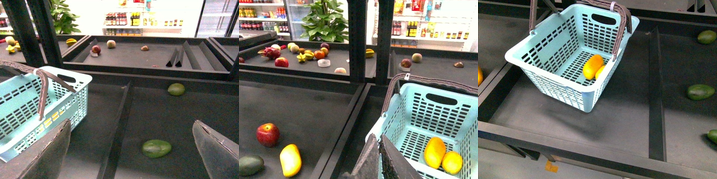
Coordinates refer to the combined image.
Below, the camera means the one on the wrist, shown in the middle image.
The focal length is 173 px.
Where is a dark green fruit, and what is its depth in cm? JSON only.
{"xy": [247, 165], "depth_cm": 51.5}
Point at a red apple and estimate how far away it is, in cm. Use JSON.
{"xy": [267, 134], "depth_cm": 59.6}
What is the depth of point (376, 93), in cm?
94.2
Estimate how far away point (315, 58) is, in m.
1.48
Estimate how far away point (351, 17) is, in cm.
78.2
